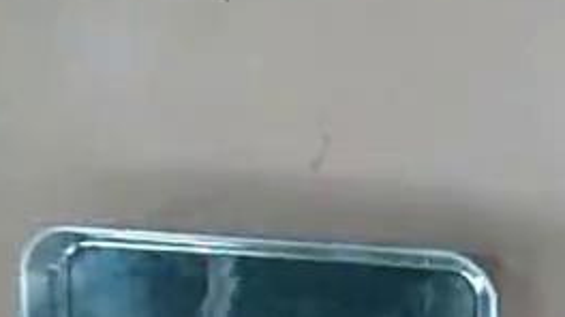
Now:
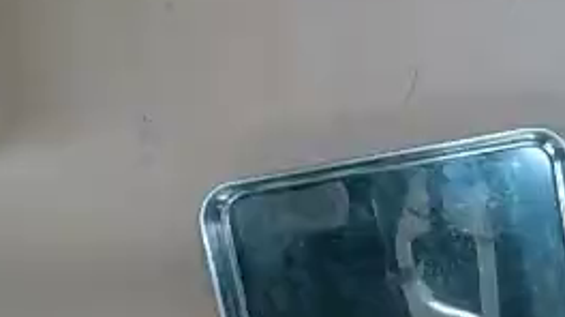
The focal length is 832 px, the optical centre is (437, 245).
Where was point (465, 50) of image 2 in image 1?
[399, 126]
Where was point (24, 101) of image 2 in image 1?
out of view
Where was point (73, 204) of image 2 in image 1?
out of view
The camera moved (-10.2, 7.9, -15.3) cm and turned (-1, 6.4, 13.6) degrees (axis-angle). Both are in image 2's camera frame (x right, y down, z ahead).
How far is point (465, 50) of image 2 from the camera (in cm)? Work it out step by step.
Same point in image 1: (399, 126)
Lens distortion: small
Without the rotation = (399, 126) rotated by (1, -6.4, -13.6) degrees = (276, 133)
Disparity in x = 276 - 465 = -189 px
Pixels from centre = 276 - 437 = -161 px
Depth = (focal length × move right - pixels from centre × move ahead) / disparity = (832 × (-10.2) - (-161) × (-15.3)) / (-189) = (-8486.4 - 2463.3) / (-189) = -10949.7 / (-189) = 57.9 cm
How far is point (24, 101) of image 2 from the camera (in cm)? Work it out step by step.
Same point in image 1: out of view, so can't triangulate
Depth ≈ 59.7 cm
